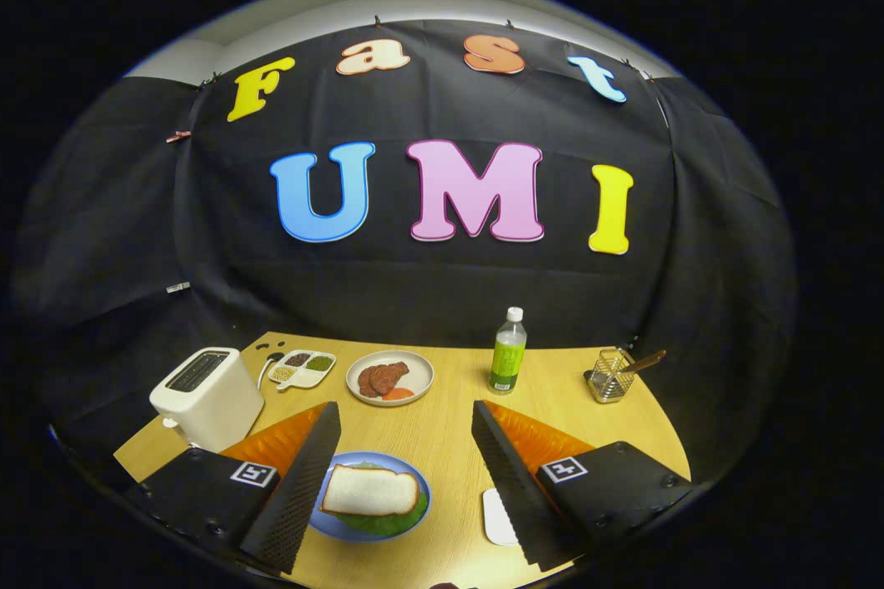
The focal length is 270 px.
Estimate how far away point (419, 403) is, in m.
0.53
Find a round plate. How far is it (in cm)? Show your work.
Pixel: (417, 380)
Endpoints: (346, 378), (432, 378)
Size in the image = 432 − 346 = 86 px
Actual size ≈ 20.1 cm
Depth = focal length × actual size / size in the image = 270 × 20.1 / 86 = 63.1 cm
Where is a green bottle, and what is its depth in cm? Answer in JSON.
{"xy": [510, 347], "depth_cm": 48.5}
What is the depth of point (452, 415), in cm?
49.1
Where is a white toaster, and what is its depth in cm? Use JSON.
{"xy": [207, 399], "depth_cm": 31.6}
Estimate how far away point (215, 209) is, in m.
0.75
